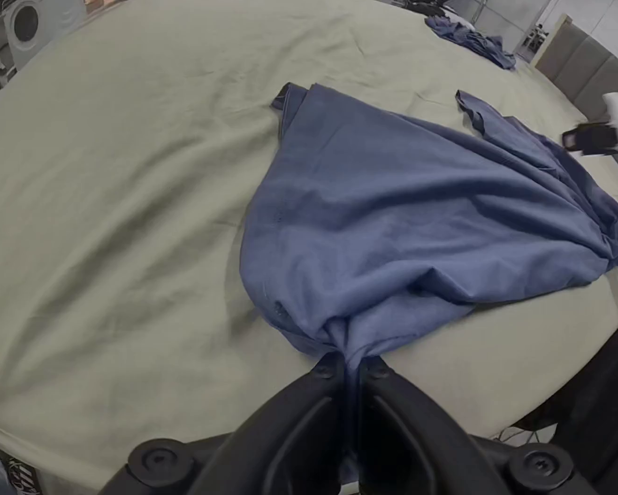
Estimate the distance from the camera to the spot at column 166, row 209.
approx. 17.4 cm

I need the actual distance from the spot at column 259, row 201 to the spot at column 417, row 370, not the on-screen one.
approx. 14.5 cm

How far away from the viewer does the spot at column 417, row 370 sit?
approx. 14.6 cm

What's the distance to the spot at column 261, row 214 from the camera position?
approx. 15.9 cm

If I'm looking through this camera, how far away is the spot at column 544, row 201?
approx. 20.4 cm

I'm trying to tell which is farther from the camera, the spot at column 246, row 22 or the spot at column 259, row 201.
the spot at column 246, row 22

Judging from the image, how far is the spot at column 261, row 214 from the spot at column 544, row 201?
approx. 28.1 cm

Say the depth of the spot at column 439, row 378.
approx. 14.5 cm

